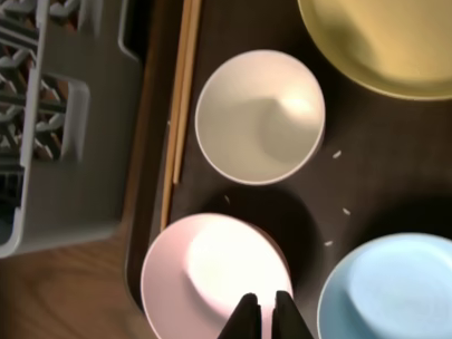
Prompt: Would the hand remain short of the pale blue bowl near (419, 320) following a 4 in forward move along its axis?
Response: Yes

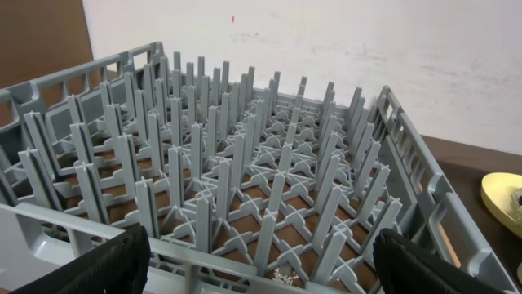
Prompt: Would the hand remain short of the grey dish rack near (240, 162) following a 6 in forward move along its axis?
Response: Yes

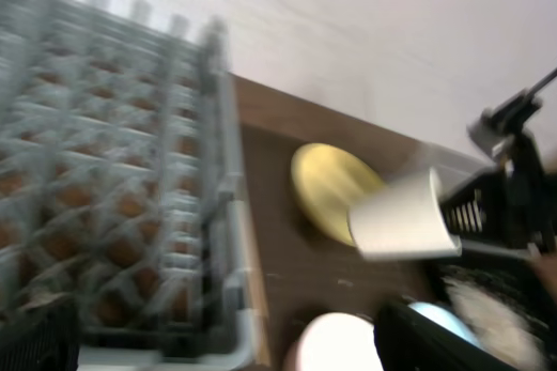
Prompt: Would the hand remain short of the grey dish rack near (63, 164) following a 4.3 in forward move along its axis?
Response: Yes

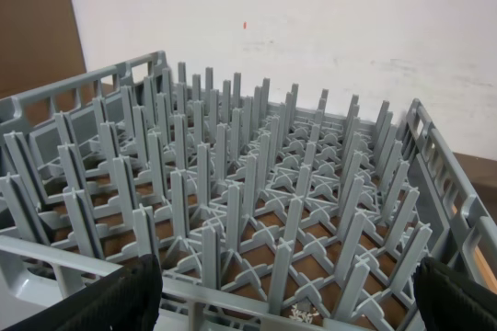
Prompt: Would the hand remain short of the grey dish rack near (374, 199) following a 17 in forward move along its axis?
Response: No

